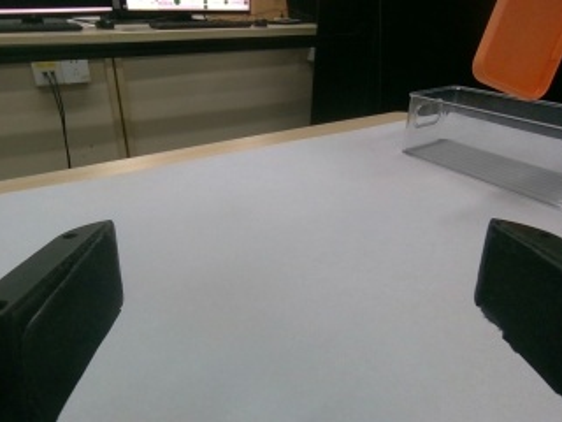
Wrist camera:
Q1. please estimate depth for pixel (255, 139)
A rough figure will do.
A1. About 59 cm

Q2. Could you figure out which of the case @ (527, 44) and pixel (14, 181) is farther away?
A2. Pixel (14, 181)

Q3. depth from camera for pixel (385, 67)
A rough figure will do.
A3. About 149 cm

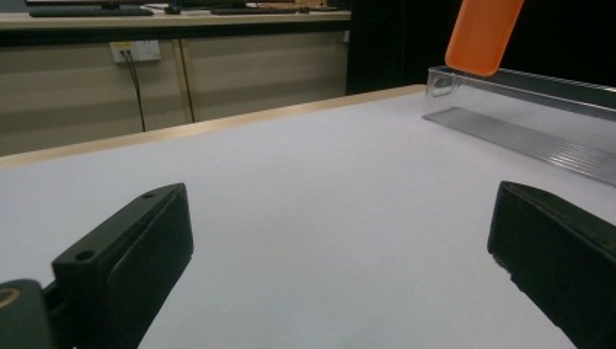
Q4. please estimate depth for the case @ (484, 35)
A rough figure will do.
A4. About 41 cm

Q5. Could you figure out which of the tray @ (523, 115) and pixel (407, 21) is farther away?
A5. Pixel (407, 21)

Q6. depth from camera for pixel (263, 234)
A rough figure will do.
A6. About 25 cm

